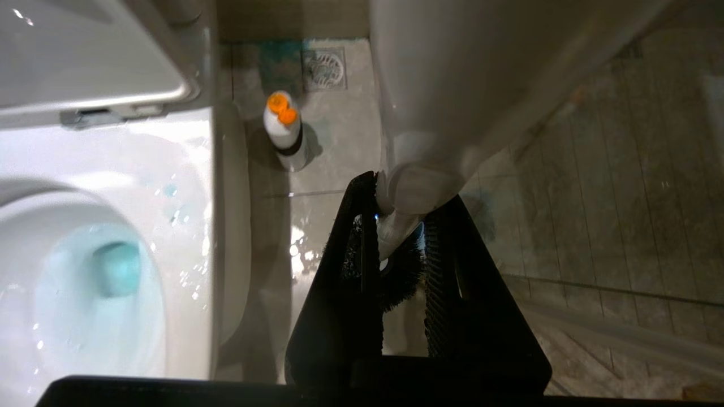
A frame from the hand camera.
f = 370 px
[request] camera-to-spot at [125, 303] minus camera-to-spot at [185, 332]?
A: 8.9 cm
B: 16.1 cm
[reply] B
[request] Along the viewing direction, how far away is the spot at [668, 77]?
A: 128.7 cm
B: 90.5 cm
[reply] B
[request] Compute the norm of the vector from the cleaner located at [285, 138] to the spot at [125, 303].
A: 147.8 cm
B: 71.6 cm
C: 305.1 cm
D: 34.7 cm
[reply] D
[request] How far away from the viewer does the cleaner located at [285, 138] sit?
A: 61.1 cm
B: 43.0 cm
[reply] A
